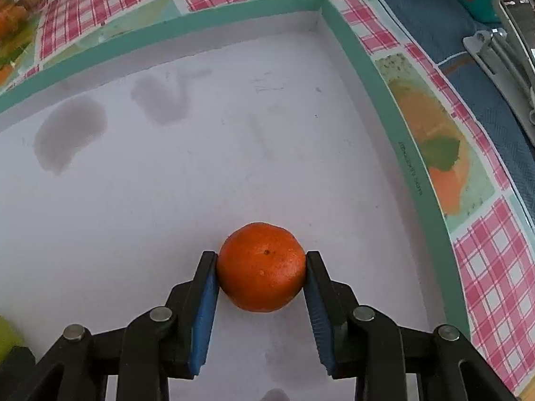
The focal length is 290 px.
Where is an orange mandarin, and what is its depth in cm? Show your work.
Position in the image: (262, 266)
Opposite edges: (234, 231), (288, 303)
Size in the image = √((288 - 234)² + (303 - 231)²) = 90 px
Physical size ≈ 3.4 cm
Depth = focal length × physical size / size in the image = 290 × 3.4 / 90 = 11.0 cm
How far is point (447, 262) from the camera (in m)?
0.110
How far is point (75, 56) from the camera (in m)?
0.139
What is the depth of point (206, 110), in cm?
15.4
